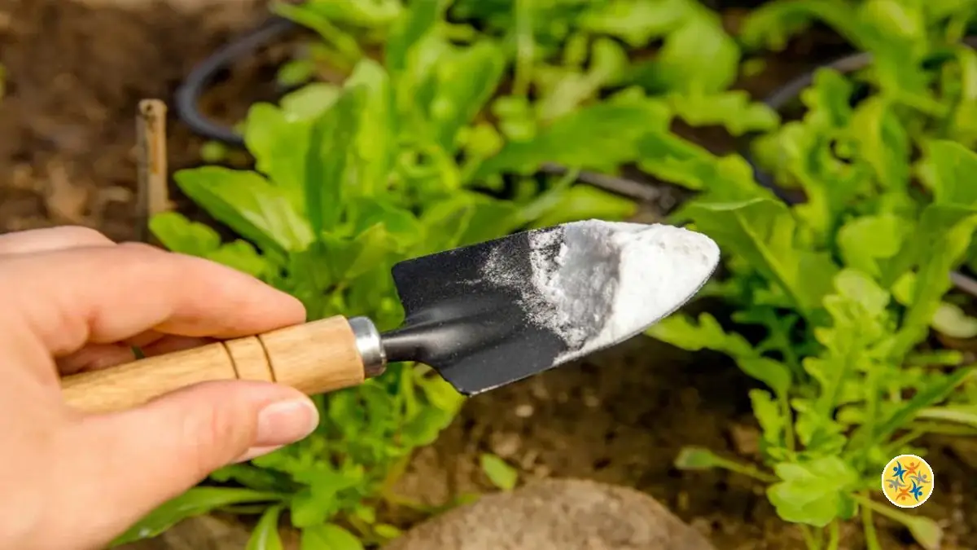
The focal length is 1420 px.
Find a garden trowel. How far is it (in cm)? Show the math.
Location: (457, 318)
Edges: (67, 402), (716, 259)
Apparent size = √((716 - 67)² + (402 - 259)²) = 665 px
Real size ≈ 20.2 cm
Distance = focal length × real size / apparent size = 1420 × 20.2 / 665 = 43.1 cm
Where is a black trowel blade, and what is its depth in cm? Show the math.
Location: (479, 312)
Edges: (383, 339), (699, 236)
Apparent size = √((699 - 383)² + (339 - 236)²) = 332 px
Real size ≈ 10.3 cm
Distance = focal length × real size / apparent size = 1420 × 10.3 / 332 = 44.1 cm
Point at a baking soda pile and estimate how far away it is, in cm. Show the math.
Location: (607, 279)
Edges: (488, 279), (717, 257)
Apparent size = √((717 - 488)² + (279 - 257)²) = 230 px
Real size ≈ 7.0 cm
Distance = focal length × real size / apparent size = 1420 × 7.0 / 230 = 43.2 cm
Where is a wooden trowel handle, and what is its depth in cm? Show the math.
Location: (240, 360)
Edges: (62, 389), (381, 345)
Apparent size = √((381 - 62)² + (389 - 345)²) = 322 px
Real size ≈ 9.3 cm
Distance = focal length × real size / apparent size = 1420 × 9.3 / 322 = 41.0 cm
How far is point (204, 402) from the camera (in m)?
0.384
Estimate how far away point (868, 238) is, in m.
0.498
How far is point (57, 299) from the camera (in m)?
0.399
